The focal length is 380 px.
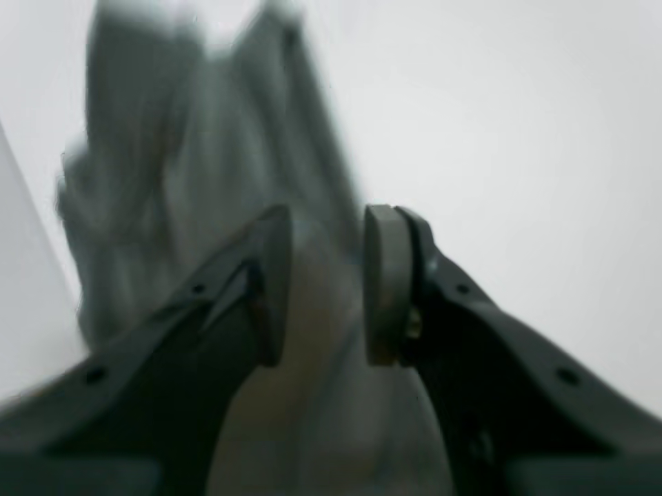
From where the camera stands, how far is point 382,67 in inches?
5.93

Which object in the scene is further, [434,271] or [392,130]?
[392,130]

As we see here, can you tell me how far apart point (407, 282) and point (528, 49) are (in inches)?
3.87

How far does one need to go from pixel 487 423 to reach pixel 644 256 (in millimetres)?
99

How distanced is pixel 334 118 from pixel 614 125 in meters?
0.100

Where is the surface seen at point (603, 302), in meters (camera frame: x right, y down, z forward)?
(0.097, 0.019, 0.131)

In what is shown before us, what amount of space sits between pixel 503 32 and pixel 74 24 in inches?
9.37

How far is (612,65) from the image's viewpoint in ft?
0.391

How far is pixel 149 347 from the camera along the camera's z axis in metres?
0.066

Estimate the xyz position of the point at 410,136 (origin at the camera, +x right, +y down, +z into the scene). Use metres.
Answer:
(0.032, -0.045, 0.150)

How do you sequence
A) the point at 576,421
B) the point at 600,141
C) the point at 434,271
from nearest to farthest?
the point at 576,421 < the point at 434,271 < the point at 600,141

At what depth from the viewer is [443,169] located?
146mm

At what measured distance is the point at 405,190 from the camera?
0.154 m

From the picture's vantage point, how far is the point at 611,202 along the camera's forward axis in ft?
0.412

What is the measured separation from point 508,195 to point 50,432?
0.469 feet

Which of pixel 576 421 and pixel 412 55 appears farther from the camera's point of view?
pixel 412 55

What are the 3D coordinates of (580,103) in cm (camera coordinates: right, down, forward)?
(8.4, -4.9, 12.5)

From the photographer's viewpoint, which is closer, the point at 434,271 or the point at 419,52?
the point at 434,271

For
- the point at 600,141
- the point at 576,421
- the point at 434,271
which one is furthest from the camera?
the point at 600,141

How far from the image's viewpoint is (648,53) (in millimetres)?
115

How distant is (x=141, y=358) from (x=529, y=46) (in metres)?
0.147

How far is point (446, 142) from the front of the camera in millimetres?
144

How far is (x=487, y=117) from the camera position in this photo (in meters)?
0.137
